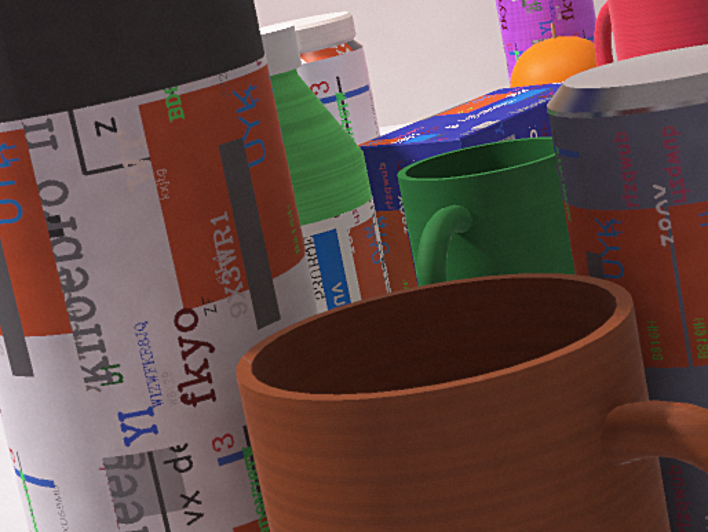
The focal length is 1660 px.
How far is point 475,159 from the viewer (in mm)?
652

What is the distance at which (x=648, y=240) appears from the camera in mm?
328

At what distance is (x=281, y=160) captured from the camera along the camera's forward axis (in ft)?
1.199

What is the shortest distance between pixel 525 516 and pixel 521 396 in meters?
0.021

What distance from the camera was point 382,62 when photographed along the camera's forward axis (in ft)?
4.288

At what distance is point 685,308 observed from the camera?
0.328 metres

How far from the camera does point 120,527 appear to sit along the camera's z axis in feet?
1.154

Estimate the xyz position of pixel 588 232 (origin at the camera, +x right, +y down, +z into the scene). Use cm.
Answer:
(4.7, -0.7, 33.8)

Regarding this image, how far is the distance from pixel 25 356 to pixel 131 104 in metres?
0.060

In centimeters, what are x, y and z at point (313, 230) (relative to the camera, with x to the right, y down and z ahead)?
(-1.2, -1.1, 51.1)

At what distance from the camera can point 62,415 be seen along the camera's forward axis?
0.349 metres

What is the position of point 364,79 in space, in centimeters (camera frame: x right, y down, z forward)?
(0.6, -10.3, 92.4)

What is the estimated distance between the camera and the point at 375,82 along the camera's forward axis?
4.310 feet

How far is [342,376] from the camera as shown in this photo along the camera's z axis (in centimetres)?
35.2
